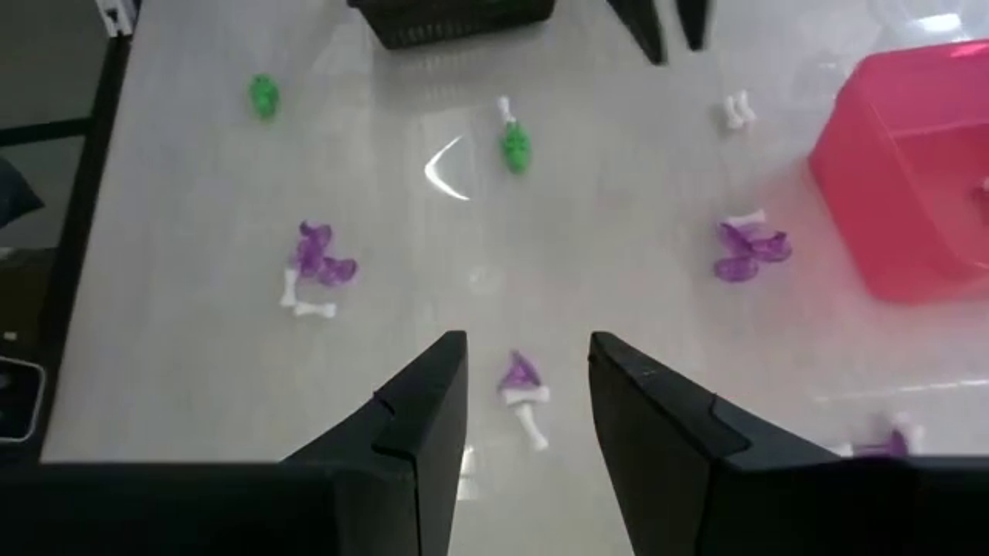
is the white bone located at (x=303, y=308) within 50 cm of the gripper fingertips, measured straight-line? Yes
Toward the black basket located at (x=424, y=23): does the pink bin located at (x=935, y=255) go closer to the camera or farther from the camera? Farther
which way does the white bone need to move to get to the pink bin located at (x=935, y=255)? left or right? Right
